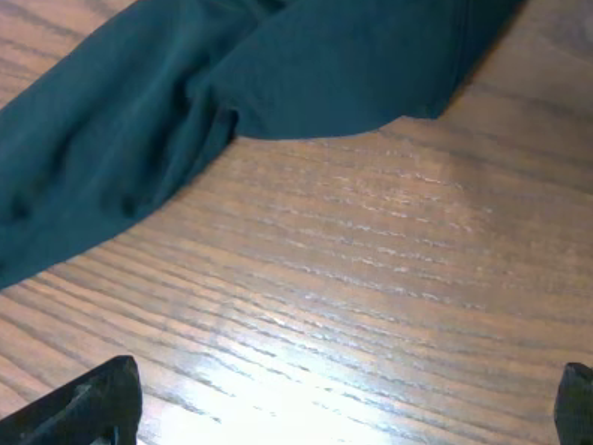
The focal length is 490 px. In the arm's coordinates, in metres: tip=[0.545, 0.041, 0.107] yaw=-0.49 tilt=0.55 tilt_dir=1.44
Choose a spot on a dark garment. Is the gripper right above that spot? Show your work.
Dark garment: at (282, 45)
Spot straight below the gripper: (407, 326)
Offset right in the image ~ -0.054 m
Offset up in the image ~ 0.123 m
Image right, in the arm's axes = (cos(yaw), sin(yaw)) = (cos(-0.49), sin(-0.49)) = (0.882, -0.471)
Image up, in the arm's axes = (-sin(yaw), cos(yaw)) = (0.471, 0.882)
Move = offset right * image right + offset up * image up = -0.054 * (0.882, -0.471) + 0.123 * (0.471, 0.882) = (0.010, 0.134) m
New position = tip + move = (0.545, 0.041) + (0.010, 0.134) = (0.555, 0.175) m
Distance to move = sqrt(0.010**2 + 0.134**2) = 0.134 m
Lined up (within 0.02 m)? 0.134 >= 0.02, so no
